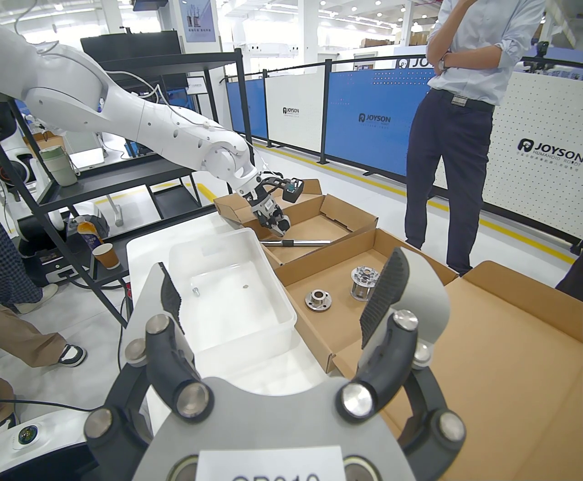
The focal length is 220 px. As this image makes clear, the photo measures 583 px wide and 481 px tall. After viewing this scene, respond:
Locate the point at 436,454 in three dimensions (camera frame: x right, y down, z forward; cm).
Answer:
(4.1, 5.8, 5.4)

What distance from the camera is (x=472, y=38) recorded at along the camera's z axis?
681 millimetres

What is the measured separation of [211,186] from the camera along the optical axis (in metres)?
2.468

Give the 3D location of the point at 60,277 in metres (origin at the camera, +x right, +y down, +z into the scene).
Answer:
(-1.397, 0.240, 1.289)

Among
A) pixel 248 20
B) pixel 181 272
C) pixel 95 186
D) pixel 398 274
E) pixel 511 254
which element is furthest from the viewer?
pixel 248 20

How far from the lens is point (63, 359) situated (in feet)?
2.959

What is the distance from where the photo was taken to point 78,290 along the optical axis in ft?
4.254

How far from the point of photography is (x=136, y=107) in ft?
1.257

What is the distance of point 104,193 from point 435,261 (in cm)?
99.5

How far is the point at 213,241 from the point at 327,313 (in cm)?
29.8

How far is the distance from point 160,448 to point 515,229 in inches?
93.52

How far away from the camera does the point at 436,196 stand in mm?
1983

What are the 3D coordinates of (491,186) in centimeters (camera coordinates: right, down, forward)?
(159.0, -40.0, 159.2)

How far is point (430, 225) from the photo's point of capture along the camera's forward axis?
1665 mm

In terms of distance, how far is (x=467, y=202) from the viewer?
0.924m

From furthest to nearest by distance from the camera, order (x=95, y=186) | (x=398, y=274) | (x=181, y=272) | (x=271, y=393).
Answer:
(x=95, y=186), (x=181, y=272), (x=271, y=393), (x=398, y=274)

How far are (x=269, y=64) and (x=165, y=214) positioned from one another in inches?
163.84

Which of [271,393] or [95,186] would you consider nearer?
[271,393]

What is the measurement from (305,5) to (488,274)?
4.694 meters

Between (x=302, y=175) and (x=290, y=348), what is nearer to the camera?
(x=290, y=348)

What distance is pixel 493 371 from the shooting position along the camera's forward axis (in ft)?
0.937

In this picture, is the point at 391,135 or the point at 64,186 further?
the point at 391,135

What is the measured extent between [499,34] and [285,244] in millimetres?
1034
